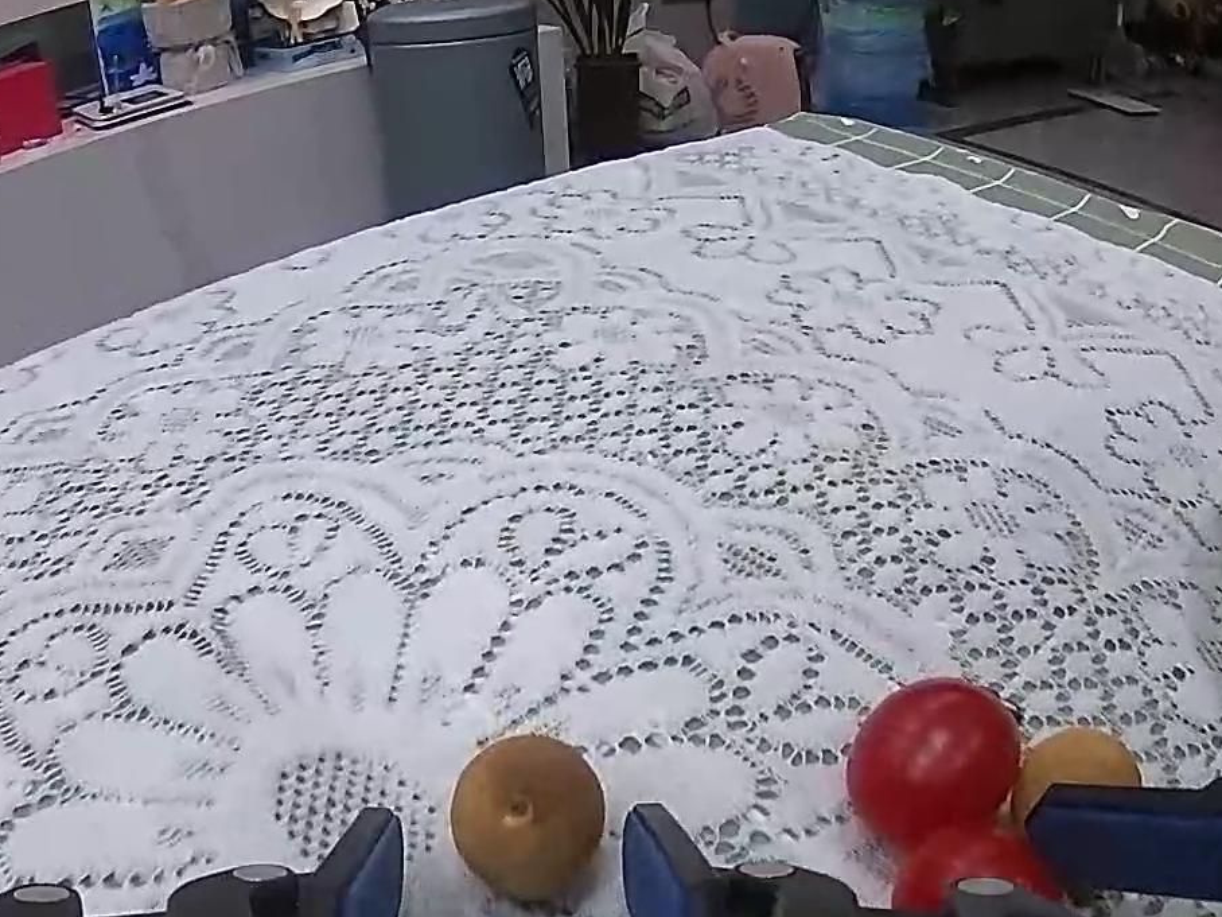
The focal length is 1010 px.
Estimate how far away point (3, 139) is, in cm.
120.7
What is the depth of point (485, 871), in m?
0.162
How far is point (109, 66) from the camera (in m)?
1.357
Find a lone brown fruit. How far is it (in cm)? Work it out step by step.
Position in the image: (529, 818)
Edges: (497, 898), (555, 738)
Size in the image = sqrt((555 - 497)**2 + (898 - 738)**2) = 170 px
True size ~ 2.8 cm
Distance = focal length * true size / size in the image = 1010 * 2.8 / 170 = 16.6 cm
